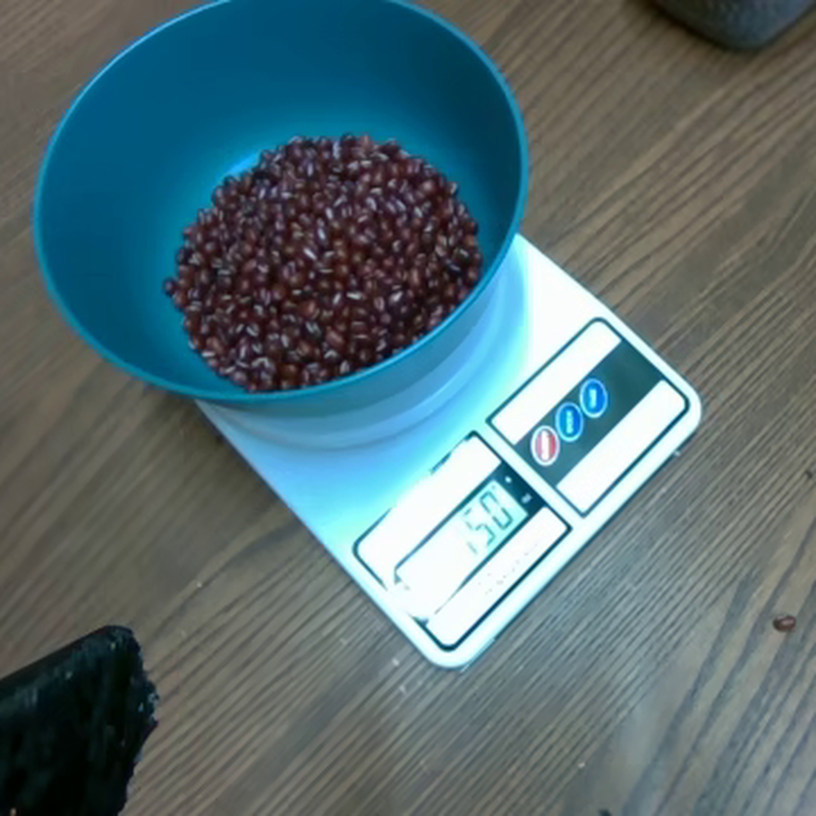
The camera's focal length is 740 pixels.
In this picture, the bowl near x=261, y=71 is left of the gripper or right?

left

Could you tell me how far to the left or right the scale near x=456, y=483 is from the fingers in inches?

0.8 in to the left

how far is the scale near x=456, y=483 in front of gripper along the direction its pointing
In inches, please.

7.1 in

Along the viewing direction, how far away is the bowl near x=261, y=71 in inches?

11.7 in

